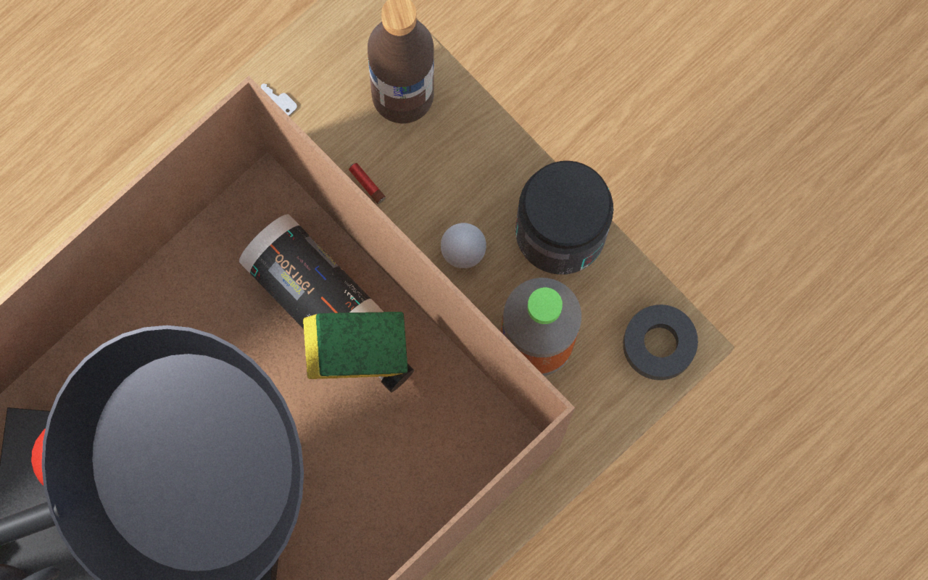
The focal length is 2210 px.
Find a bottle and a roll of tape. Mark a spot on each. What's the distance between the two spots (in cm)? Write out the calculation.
Bottle: pixel (542, 322), depth ~ 192.5 cm
Roll of tape: pixel (670, 323), depth ~ 206.4 cm
Gap across the image ~ 12.4 cm
Depth gap = 206.4 - 192.5 = 13.9 cm
Total distance = sqrt(gap across the image**2 + depth gap**2) = sqrt(12.4**2 + 13.9**2) = 18.6 cm
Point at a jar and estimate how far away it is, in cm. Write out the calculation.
Position in the image: (563, 217)
Edges: (519, 203), (608, 231)
Size in the image = sqrt((608 - 519)**2 + (231 - 203)**2) = 93 px
Physical size ~ 8.4 cm
Depth = focal length * physical size / size in the image = 2210 * 8.4 / 93 = 199.6 cm
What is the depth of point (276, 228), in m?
2.03
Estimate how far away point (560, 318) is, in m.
1.94
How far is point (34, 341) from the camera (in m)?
2.01
